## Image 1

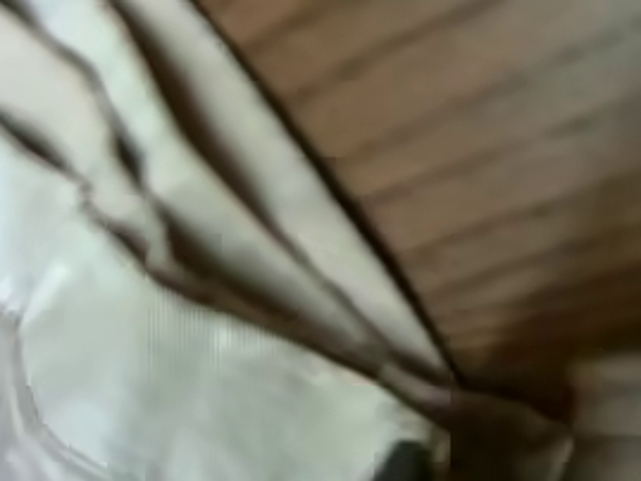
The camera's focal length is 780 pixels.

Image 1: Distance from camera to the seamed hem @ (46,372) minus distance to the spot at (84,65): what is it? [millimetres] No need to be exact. roughly 25 millimeters
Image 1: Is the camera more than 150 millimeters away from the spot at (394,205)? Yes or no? no
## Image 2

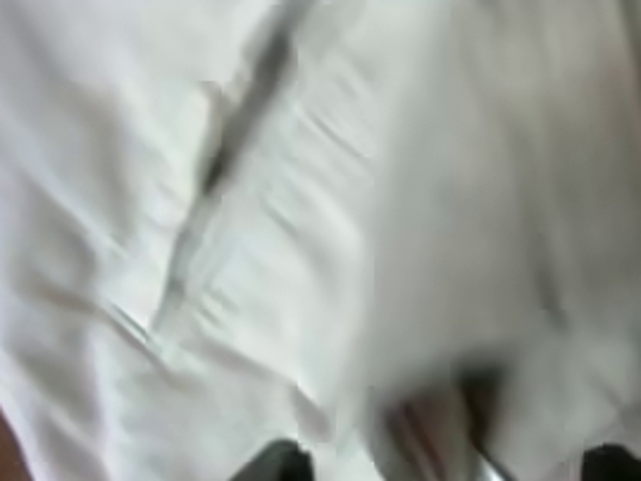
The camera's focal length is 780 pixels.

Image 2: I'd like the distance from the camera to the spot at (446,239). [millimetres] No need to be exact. roughly 185 millimeters
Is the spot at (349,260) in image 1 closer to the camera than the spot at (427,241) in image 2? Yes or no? yes
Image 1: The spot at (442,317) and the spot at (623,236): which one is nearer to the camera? the spot at (623,236)
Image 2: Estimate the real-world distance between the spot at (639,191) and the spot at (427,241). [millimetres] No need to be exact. roughly 53 millimeters
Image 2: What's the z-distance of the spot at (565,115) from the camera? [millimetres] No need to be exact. roughly 167 millimeters
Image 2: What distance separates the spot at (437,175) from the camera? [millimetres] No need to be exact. roughly 186 millimeters
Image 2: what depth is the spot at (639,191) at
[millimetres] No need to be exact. roughly 159 millimeters
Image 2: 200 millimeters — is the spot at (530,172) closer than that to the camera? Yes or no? yes
